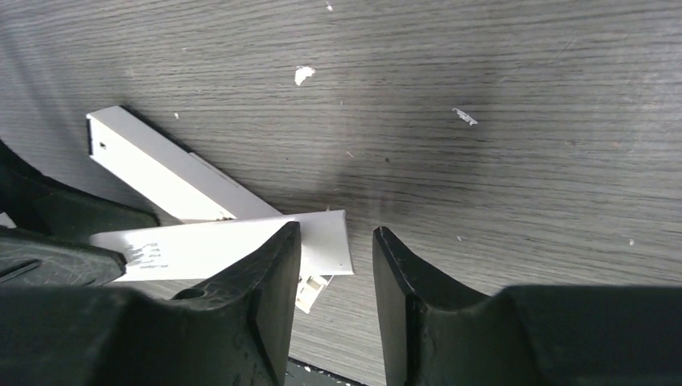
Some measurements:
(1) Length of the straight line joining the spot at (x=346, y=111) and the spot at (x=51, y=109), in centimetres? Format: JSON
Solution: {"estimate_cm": 21.7}
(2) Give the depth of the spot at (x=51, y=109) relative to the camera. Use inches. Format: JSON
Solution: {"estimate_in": 9.0}
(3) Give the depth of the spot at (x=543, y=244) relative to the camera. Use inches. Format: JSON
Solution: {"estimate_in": 5.1}
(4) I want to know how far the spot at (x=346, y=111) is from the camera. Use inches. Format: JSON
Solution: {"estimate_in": 5.5}
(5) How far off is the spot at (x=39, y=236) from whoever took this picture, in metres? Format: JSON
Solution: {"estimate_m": 0.169}
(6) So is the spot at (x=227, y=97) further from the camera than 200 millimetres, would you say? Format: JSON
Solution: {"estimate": false}
